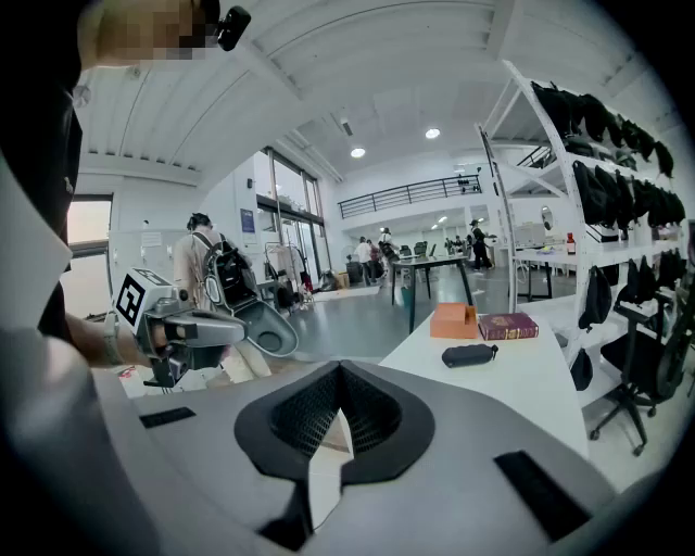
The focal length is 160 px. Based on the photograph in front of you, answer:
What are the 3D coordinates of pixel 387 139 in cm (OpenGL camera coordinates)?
(141.3, 483.9, -465.3)

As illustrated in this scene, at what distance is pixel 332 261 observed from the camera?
237.89 inches

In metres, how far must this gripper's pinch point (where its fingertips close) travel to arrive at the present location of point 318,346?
1.817

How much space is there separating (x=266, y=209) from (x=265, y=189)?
56.9cm

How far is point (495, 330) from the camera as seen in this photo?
1.564 feet

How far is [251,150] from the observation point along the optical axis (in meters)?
1.466

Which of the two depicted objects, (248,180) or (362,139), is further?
(362,139)

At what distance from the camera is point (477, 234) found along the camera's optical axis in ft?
13.694

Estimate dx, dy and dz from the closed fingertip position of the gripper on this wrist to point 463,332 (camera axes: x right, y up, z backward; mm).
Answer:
(475, -171, -452)

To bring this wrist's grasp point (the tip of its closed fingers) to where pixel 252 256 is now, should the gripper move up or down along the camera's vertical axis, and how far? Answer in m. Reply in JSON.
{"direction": "up", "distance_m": 0.412}

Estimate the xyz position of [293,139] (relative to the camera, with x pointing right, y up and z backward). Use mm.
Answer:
(-1522, 3955, -3748)

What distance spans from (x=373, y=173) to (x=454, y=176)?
3.230 metres

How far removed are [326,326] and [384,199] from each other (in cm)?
540.9

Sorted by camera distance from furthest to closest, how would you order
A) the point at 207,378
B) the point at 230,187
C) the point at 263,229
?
the point at 263,229
the point at 230,187
the point at 207,378

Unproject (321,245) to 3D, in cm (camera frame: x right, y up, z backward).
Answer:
(-88.9, 112.0, -574.0)

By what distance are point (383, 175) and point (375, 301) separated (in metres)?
5.276

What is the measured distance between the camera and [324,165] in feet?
16.958

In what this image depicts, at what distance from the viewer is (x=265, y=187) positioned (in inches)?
137.37

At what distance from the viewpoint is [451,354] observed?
1.398 feet

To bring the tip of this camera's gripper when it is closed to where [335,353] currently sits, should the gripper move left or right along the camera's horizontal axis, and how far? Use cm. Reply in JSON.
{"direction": "left", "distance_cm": 11.1}

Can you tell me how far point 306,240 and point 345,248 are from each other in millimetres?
1600

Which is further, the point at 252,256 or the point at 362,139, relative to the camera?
the point at 362,139

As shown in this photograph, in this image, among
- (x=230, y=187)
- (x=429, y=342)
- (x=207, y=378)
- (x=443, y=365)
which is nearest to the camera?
(x=443, y=365)

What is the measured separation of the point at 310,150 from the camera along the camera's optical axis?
435.5 cm

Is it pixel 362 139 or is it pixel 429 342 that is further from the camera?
pixel 362 139

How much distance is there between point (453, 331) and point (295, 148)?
571.0 cm

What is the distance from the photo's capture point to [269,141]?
145.4 cm
